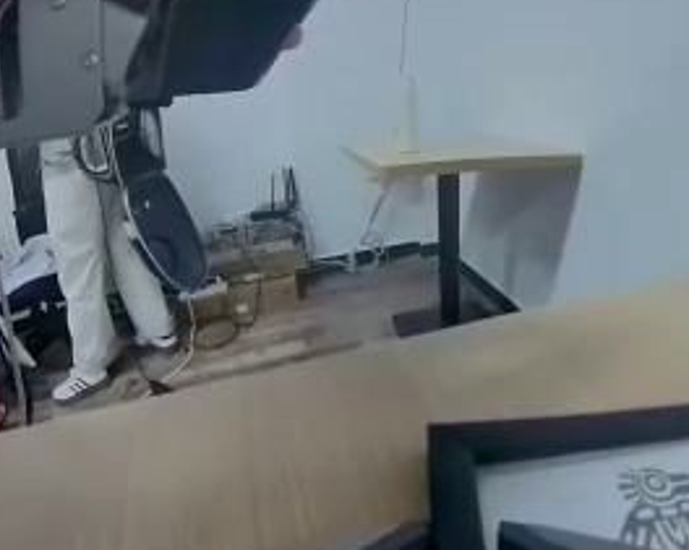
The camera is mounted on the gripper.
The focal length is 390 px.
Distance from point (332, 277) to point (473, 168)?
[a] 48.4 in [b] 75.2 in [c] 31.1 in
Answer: a
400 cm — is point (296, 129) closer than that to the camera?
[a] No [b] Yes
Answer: b
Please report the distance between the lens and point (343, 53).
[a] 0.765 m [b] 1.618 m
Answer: b
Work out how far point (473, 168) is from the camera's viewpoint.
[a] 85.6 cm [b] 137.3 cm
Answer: a
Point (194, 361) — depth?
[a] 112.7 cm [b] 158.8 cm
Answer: b
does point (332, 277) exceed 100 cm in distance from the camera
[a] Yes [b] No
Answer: a
